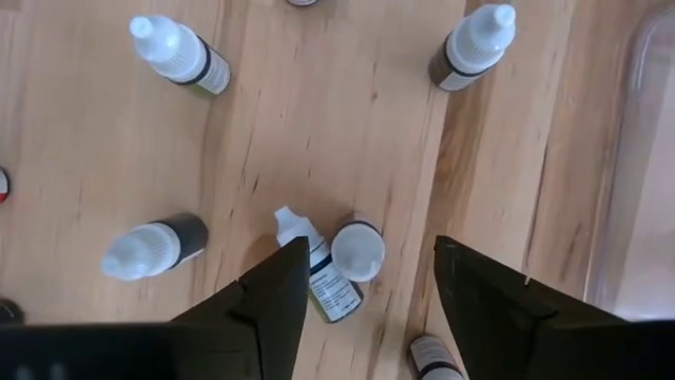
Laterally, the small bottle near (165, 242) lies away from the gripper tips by 0.070 m left.
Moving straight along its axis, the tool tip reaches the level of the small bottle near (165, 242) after 0.005 m.
